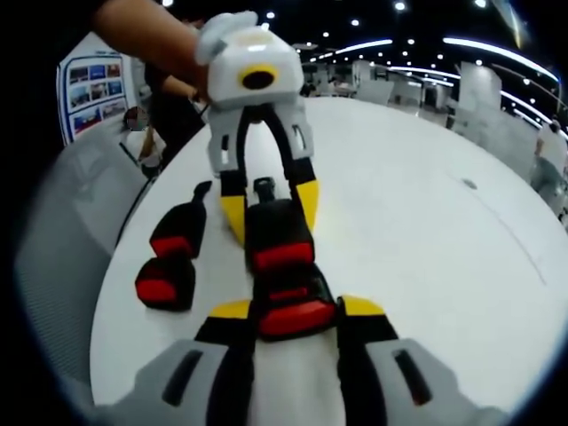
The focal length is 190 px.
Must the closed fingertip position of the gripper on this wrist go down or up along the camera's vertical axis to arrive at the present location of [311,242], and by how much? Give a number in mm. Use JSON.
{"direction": "up", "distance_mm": 44}

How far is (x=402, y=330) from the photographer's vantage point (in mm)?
97

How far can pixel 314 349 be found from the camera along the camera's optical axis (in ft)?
0.324

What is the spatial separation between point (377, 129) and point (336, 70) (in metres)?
5.845

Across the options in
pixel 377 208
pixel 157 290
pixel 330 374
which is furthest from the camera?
pixel 377 208

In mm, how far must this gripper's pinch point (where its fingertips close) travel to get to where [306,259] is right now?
33

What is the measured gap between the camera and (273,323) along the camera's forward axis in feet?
0.314

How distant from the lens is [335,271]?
0.145m

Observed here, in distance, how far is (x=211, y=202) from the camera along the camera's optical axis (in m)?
0.233

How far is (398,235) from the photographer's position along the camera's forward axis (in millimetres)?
166

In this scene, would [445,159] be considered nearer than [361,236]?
No

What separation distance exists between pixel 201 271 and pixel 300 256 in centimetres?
9.3

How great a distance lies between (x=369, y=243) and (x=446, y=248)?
9.2cm

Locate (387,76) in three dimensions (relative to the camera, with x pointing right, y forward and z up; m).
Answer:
(2.927, 3.889, 4.251)

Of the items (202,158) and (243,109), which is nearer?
(243,109)

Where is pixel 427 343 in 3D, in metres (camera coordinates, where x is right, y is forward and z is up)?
(0.098, 0.083, -0.091)

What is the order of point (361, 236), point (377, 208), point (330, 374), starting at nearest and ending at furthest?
point (330, 374) < point (361, 236) < point (377, 208)

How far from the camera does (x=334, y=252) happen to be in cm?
15.9

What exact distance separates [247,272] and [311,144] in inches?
4.93

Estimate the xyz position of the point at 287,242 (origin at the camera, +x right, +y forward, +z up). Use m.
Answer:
(-0.002, 0.131, -0.018)

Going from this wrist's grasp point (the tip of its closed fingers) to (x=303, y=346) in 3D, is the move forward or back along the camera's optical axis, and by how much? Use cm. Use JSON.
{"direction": "back", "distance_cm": 2.5}

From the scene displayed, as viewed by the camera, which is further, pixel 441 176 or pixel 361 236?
pixel 441 176

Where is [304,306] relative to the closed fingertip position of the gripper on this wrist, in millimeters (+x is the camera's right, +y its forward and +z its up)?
(4, -26, 11)

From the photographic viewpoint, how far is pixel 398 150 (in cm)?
34.4

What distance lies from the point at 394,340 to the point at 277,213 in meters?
0.132

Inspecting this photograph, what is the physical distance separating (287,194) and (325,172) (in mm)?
80

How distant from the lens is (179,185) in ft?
0.933
